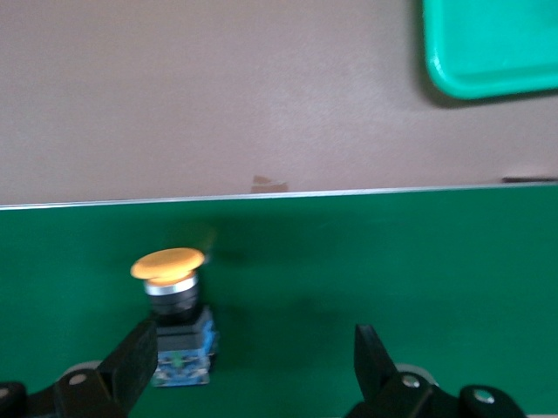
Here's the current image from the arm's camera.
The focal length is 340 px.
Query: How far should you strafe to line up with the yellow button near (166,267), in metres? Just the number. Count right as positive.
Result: -0.053
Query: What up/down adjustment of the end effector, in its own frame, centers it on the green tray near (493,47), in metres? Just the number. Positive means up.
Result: 0.173
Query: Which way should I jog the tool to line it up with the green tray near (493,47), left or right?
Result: right
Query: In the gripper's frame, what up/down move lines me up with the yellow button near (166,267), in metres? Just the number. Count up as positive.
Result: 0.025
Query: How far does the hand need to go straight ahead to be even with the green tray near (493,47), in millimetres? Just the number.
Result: 110
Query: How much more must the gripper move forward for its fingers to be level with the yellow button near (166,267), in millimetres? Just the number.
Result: 27
